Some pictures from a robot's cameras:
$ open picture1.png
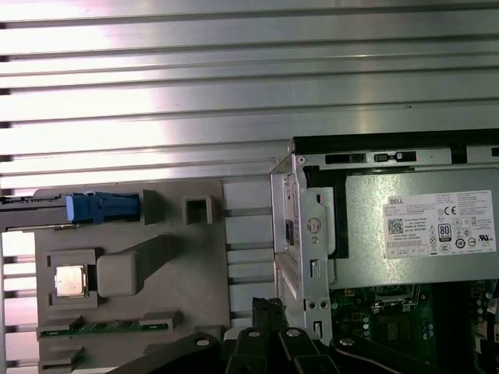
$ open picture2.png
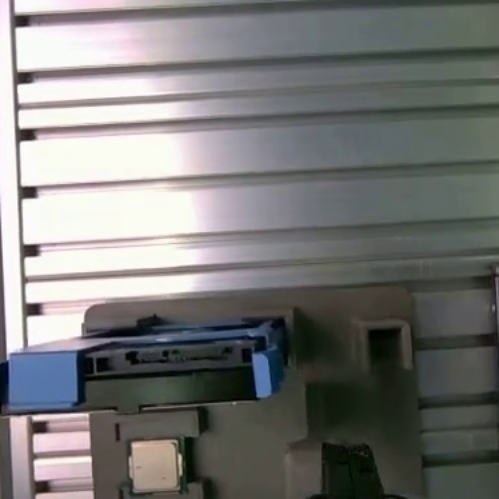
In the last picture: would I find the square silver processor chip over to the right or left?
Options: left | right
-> left
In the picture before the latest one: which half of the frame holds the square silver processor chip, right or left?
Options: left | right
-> left
